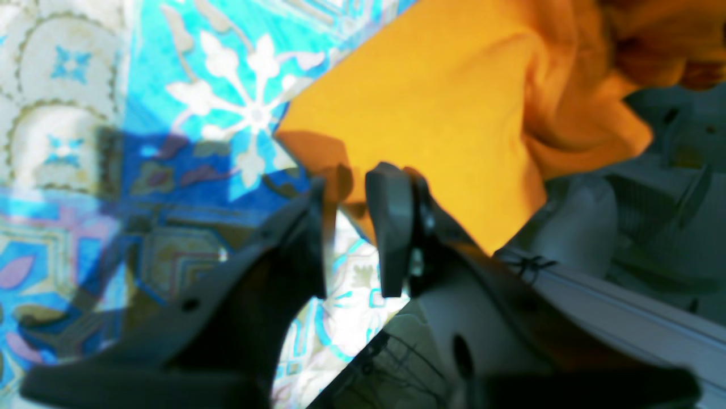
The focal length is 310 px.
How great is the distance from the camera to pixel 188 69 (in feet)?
0.386

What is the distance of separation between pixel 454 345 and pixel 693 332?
0.210 meters

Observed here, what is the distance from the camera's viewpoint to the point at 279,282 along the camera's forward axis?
0.276ft

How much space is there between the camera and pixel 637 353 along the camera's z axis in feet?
0.626

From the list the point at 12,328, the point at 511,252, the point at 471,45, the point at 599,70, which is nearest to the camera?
the point at 12,328

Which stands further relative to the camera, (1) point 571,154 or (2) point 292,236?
(1) point 571,154

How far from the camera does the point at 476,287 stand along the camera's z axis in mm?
70

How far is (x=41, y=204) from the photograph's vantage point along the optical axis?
0.105 meters

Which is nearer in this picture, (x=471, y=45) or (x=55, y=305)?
(x=55, y=305)

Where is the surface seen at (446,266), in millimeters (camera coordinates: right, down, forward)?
(21, 16, 83)

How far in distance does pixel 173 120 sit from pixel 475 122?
153 mm

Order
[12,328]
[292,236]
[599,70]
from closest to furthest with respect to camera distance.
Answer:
[292,236] < [12,328] < [599,70]

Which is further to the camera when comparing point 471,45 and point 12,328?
point 471,45

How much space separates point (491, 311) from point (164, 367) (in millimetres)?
60

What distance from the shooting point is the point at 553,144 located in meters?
0.216

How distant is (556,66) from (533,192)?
87 mm

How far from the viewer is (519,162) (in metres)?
0.215

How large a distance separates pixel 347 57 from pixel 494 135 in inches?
4.00

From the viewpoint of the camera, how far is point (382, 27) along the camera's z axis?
0.512 ft

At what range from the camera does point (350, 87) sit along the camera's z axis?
0.481 feet

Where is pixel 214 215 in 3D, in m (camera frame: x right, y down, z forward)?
(-0.068, 0.003, 0.135)

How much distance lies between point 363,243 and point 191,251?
90mm

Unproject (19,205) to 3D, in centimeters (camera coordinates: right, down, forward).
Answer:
(-11.8, -0.1, 10.2)
